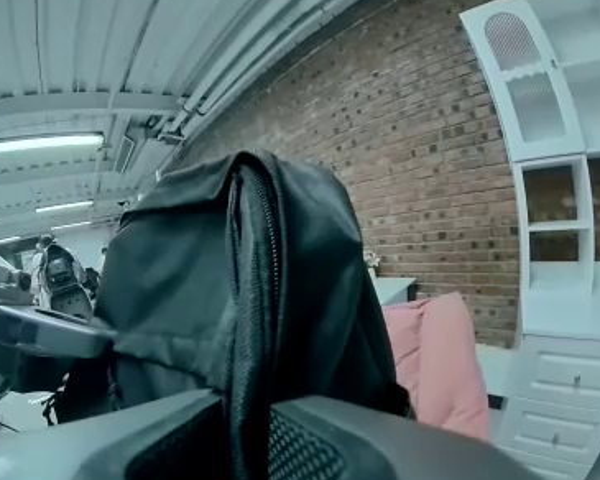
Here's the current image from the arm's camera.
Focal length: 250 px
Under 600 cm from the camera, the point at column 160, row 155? yep
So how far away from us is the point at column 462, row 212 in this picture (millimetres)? roughly 1295 mm
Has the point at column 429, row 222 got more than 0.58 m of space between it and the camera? yep
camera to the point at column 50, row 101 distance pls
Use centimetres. roughly 149.9 cm
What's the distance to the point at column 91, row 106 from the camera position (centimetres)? roughly 181.9 cm
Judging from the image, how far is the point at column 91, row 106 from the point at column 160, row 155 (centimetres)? roughly 152.4 cm
